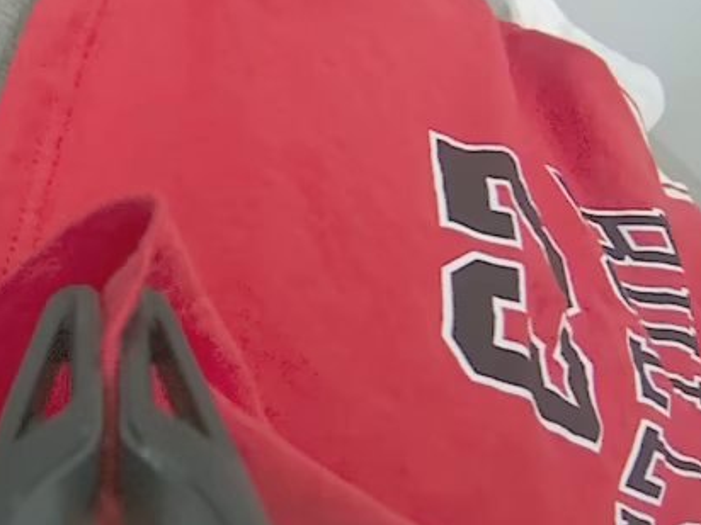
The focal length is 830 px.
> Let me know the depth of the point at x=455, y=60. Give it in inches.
Depth: 13.7 in.
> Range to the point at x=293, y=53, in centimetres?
It's 25.8 cm away.
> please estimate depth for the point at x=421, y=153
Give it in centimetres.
About 29.3 cm.
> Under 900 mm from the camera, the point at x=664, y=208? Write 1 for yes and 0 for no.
1
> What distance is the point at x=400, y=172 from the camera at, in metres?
Looks like 0.278 m.
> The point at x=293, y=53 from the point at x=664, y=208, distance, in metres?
Looks like 0.234 m.
